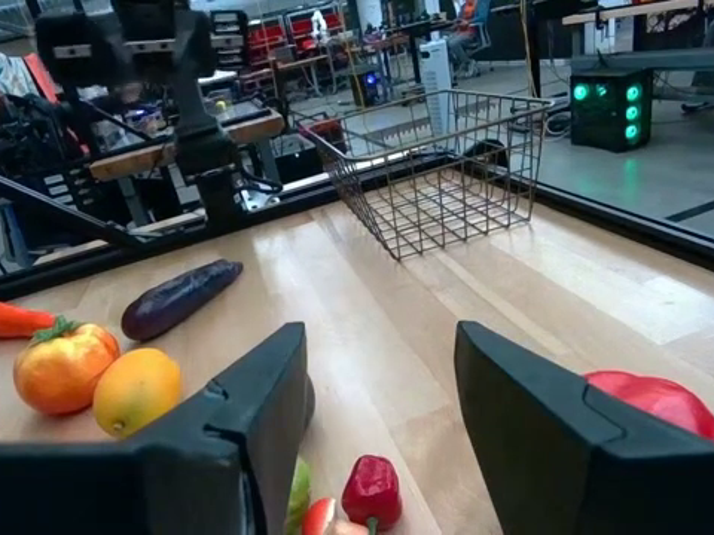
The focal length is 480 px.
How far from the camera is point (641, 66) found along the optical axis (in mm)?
3256

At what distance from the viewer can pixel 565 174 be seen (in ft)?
10.358

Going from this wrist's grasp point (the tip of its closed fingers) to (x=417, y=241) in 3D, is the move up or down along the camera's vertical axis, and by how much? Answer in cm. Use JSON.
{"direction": "up", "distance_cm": 4.8}

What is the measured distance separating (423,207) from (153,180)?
6.181ft

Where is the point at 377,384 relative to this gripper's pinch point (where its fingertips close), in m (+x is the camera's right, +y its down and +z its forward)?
(0.009, 0.065, 0.237)

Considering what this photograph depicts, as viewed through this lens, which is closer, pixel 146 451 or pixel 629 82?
pixel 146 451

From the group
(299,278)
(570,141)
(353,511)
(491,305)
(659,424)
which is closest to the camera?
(659,424)

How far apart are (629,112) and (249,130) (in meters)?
2.605

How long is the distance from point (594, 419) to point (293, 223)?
678mm

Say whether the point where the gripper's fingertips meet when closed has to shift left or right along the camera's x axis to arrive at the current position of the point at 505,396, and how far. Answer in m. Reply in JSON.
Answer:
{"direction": "right", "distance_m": 0.020}

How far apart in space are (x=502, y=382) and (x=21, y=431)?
443mm

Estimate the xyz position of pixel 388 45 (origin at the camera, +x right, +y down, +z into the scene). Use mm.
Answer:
(297, -2097, 4555)

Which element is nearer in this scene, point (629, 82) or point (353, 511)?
point (353, 511)

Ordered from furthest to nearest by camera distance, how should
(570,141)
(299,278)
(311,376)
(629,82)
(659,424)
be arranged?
(570,141) > (629,82) > (299,278) > (311,376) > (659,424)

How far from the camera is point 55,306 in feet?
2.069

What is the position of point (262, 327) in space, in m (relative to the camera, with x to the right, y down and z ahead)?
(-0.091, 0.058, 0.458)

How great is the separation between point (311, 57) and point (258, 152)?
2.456m

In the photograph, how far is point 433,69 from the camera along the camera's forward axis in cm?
344.3

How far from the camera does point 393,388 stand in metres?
0.338

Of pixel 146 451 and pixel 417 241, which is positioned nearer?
pixel 146 451

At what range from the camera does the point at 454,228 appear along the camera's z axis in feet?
1.889

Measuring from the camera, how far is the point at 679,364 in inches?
11.86

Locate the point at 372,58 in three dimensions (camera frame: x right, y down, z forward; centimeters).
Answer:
(14.3, -197.3, 455.4)

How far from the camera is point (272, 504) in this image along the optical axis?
0.074 meters

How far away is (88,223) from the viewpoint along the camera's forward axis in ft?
2.260

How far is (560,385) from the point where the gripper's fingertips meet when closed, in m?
0.044

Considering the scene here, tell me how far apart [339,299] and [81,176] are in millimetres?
2018
